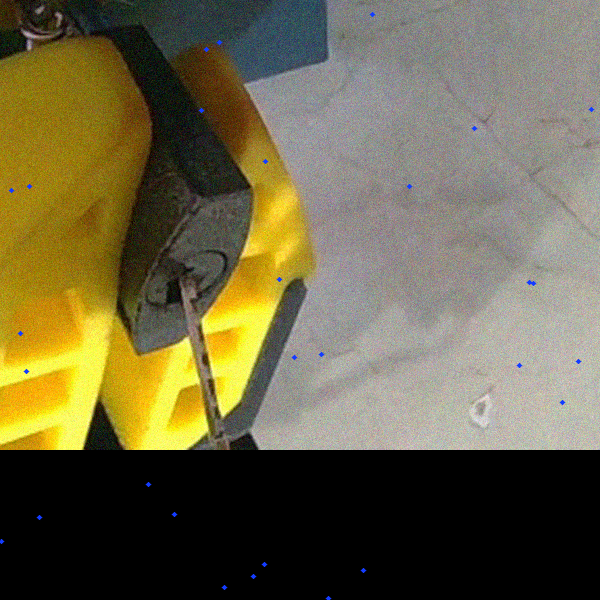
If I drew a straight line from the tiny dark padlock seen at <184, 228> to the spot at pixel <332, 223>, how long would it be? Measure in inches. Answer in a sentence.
The distance is about 4.8 in.

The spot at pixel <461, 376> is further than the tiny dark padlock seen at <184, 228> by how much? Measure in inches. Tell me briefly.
3.4 in farther.

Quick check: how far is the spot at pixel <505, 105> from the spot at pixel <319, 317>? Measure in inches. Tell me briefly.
~3.7 in

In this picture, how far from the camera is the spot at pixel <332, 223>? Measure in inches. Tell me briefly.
About 8.4 in from the camera.

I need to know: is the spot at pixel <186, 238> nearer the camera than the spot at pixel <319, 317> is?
yes

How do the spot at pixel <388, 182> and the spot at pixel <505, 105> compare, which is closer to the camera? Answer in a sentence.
The spot at pixel <505, 105> is in front.

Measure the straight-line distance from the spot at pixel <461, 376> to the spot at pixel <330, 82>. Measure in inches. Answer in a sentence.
My estimate is 3.0 in.

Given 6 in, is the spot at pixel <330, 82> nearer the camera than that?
no

